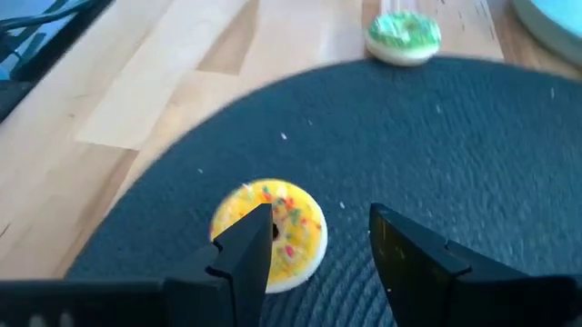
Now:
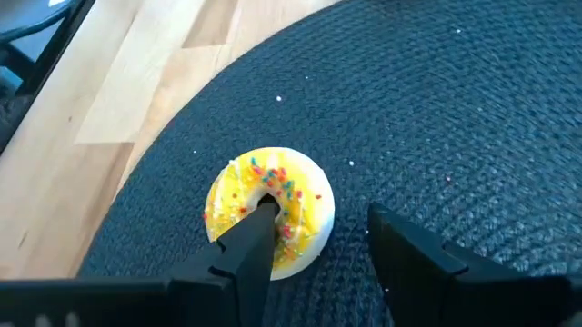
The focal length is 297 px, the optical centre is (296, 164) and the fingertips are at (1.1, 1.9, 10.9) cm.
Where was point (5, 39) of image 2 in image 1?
[5, 27]
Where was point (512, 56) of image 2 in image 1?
[476, 139]
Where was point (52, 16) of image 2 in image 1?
[63, 10]
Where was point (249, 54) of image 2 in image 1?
[260, 90]
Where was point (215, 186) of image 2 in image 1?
[227, 203]
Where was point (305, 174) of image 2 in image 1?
[310, 206]
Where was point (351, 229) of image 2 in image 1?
[337, 262]
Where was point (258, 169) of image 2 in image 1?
[269, 196]
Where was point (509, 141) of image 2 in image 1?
[468, 207]
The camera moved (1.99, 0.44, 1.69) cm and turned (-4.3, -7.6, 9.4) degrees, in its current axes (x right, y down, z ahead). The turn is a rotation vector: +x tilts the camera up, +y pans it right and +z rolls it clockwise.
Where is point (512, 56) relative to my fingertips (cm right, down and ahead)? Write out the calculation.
In image 1: (476, 139)
Lens distortion: small
With the camera's turn undone = (476, 139) rotated by (4.3, 7.6, -9.4) degrees = (528, 77)
Parallax in y = 77 − 56 = 21 px
Pixels from centre = 77 − 164 = -87 px
Depth = (focal length × move down − pixels from centre × move ahead) / parallax = (297 × 0.44 − (-87) × 1.69) / 21 = (130.68 − (-147.03)) / 21 = 277.71 / 21 = 13.2 cm
Right of the camera = (x − centre x) × depth / focal length = (512 − 296) × 13.2 / 297 = 9.6 cm
Down from the camera = (y − centre y) × depth / focal length = (56 − 164) × 13.2 / 297 = -4.8 cm
From the fingertips = (right, down, depth) − fingertips = (9.6, -4.8, 13.2) − (1.1, 1.9, 10.9) = (8.5, -6.7, 2.3) cm
Would closing now pinch that exact spot? no
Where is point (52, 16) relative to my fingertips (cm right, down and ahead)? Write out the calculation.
In image 1: (63, 10)
Lens distortion: small
With the camera's turn undone = (63, 10) rotated by (4.3, 7.6, -9.4) degrees = (93, 32)
Parallax in x = 93 − 52 = 41 px
Pixels from centre = 93 − 296 = -203 px
Depth = (focal length × move right − pixels from centre × move ahead) / parallax = (297 × 1.99 − (-203) × 1.69) / 41 = (591.03 − (-343.07)) / 41 = 934.1 / 41 = 22.8 cm
Right of the camera ≈ -19.0 cm
Down from the camera ≈ -11.5 cm
From the fingertips = (right, down, depth) − fingertips = (-19.0, -11.5, 22.8) − (1.1, 1.9, 10.9) = (-20.1, -13.4, 11.9) cm
Would closing now pinch that exact spot? no
